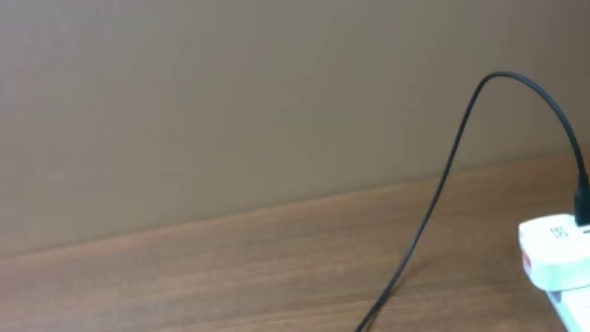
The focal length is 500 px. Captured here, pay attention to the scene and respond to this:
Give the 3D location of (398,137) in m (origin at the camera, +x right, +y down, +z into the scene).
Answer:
(0.129, -0.034, 0.602)

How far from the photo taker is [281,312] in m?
0.432

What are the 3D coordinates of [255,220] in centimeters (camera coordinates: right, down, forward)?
(-4.8, 6.9, 63.3)

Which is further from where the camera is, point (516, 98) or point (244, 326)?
point (516, 98)

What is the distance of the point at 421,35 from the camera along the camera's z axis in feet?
1.822

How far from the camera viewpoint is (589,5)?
0.514 meters

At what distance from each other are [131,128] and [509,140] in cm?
47.0

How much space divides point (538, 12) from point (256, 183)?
0.390 m

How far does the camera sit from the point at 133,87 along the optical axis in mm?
630

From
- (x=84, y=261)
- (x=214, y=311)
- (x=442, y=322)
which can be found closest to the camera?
(x=442, y=322)

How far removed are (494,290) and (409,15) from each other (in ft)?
1.047

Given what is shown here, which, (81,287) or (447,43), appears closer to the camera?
(447,43)

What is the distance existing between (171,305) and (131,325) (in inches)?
1.57

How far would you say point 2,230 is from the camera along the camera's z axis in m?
0.745

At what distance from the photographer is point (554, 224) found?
331 mm

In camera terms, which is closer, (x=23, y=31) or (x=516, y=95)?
(x=516, y=95)

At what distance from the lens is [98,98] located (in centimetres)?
64.3

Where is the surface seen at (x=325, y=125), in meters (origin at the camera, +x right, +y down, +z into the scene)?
(0.039, -0.049, 0.611)

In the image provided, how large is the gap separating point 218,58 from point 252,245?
0.222 m

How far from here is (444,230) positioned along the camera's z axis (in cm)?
47.9

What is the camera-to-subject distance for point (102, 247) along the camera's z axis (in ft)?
2.260

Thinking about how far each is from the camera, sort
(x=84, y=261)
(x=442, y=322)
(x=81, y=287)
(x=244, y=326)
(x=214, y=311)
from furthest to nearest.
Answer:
(x=84, y=261) > (x=81, y=287) > (x=214, y=311) > (x=244, y=326) > (x=442, y=322)

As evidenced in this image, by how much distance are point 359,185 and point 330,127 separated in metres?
0.085
